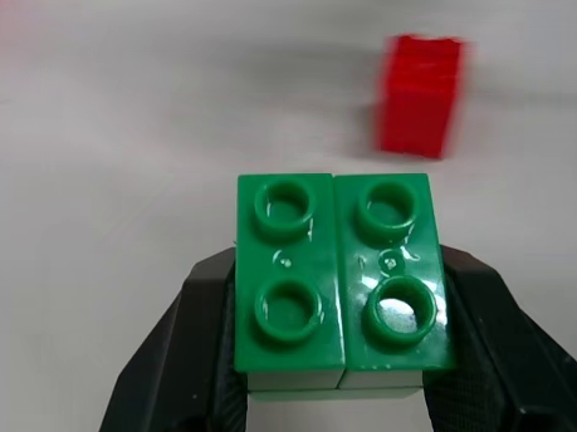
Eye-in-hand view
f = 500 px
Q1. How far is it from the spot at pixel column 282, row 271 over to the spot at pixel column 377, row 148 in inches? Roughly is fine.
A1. 6

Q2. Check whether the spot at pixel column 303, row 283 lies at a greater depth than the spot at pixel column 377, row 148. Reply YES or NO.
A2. NO.

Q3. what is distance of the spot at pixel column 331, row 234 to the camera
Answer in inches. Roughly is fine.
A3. 3

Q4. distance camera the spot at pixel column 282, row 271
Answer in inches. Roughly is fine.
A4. 3

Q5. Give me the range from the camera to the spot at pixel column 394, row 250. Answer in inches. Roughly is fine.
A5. 3

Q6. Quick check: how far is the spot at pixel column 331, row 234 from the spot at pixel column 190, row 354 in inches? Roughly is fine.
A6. 1

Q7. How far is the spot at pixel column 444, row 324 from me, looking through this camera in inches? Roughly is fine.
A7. 3

